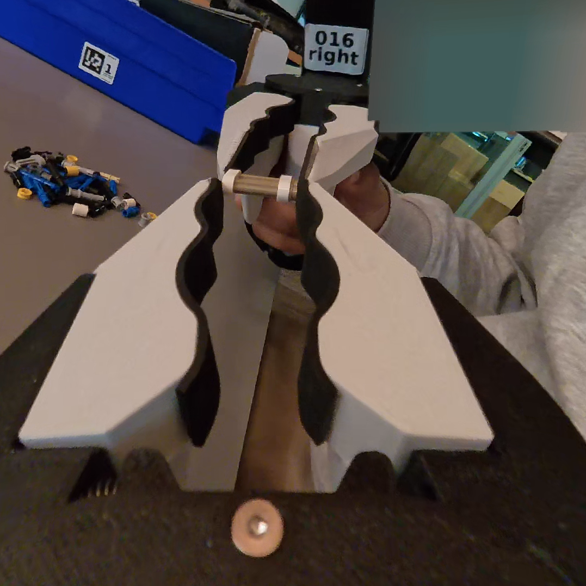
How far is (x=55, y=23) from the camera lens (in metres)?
0.41

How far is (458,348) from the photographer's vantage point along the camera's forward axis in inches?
3.22

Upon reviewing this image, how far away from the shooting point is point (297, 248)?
277 mm

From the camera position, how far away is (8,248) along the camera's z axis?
8.59 inches

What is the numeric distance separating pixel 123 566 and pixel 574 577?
50mm

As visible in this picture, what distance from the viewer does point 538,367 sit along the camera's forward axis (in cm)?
22.6

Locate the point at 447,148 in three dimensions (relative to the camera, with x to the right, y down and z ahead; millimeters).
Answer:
(1575, -1521, 4432)

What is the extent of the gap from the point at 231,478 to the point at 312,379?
0.13m

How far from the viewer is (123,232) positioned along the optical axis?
282mm

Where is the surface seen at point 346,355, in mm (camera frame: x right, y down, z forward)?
(9, 10, 79)

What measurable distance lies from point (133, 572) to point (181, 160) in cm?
41.5

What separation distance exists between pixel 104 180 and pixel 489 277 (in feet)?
0.98

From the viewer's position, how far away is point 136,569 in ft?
0.17

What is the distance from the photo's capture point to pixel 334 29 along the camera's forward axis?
247mm

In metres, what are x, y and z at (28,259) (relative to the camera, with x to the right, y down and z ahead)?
(-0.139, -0.019, 0.221)

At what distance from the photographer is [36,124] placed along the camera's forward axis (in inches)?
12.84
